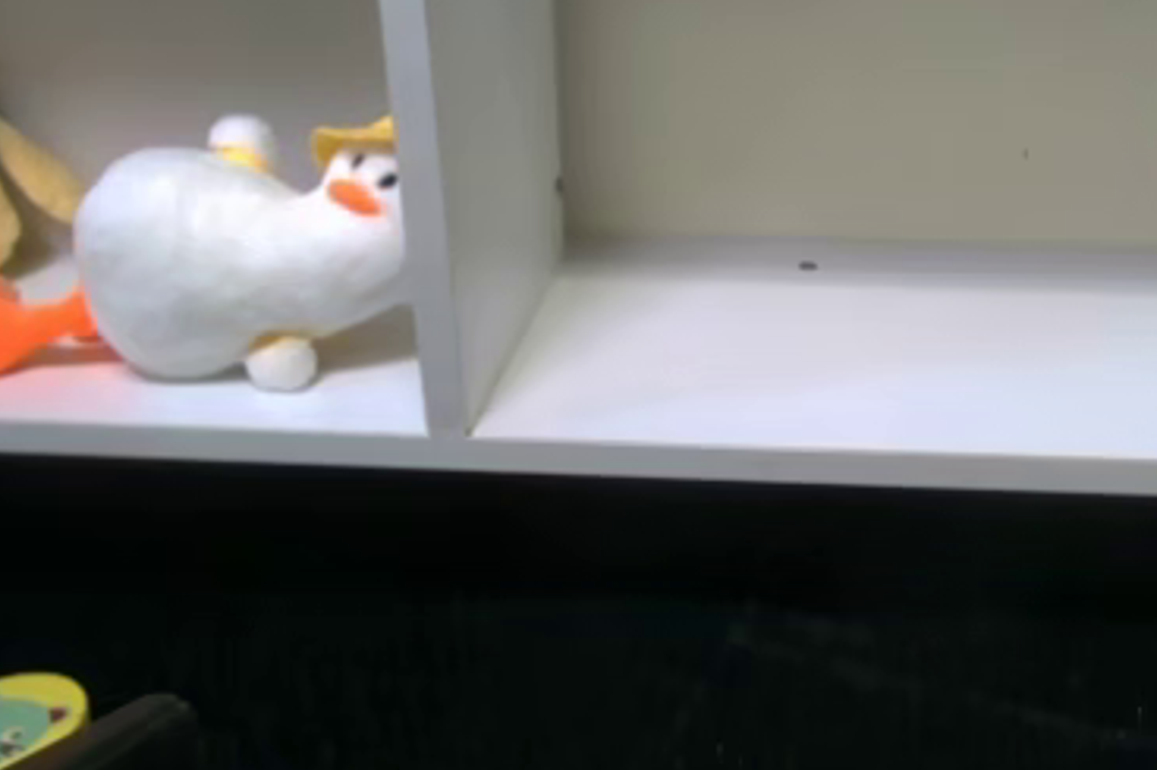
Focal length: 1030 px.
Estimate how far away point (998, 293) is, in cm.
43.7
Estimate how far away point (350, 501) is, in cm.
44.8
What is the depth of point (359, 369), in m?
0.369
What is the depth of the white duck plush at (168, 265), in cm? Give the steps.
Real size ≈ 7.7 cm
Endpoints: (166, 376), (171, 150)
Size in the image = sqrt((171 - 166)^2 + (376 - 150)^2) = 226 px
Depth = focal length * real size / size in the image = 1030 * 7.7 / 226 = 35.1 cm
